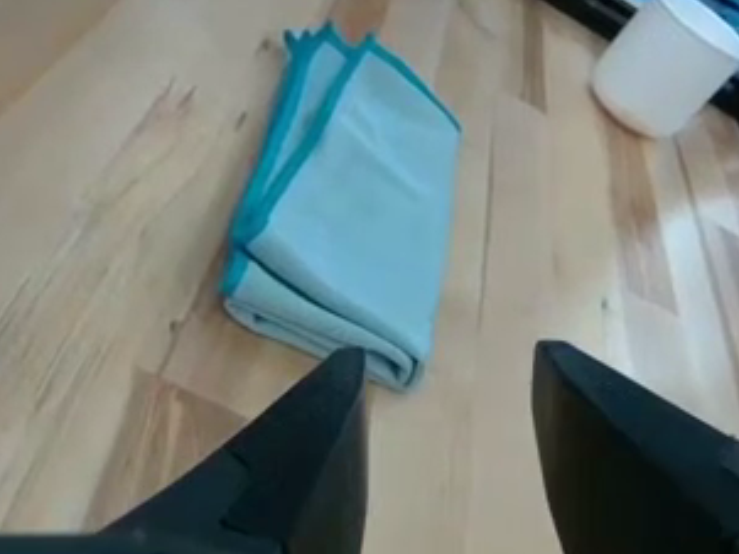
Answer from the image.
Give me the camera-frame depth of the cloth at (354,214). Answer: 35.2cm.
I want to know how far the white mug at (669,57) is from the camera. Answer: 56.8cm.
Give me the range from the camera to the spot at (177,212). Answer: 32.2cm.
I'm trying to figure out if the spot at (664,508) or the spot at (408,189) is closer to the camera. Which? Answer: The spot at (664,508).
